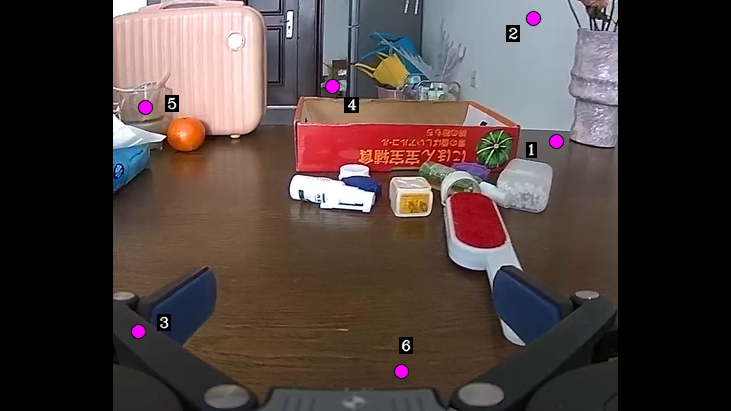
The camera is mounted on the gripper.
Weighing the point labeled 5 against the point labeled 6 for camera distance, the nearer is the point labeled 6.
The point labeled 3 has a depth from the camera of 8 cm.
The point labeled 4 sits 446 cm from the camera.
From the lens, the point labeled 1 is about 84 cm away.
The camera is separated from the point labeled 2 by 145 cm.
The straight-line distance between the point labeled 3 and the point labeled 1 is 89 cm.
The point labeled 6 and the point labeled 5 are 62 cm apart.
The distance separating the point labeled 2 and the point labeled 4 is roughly 321 cm.
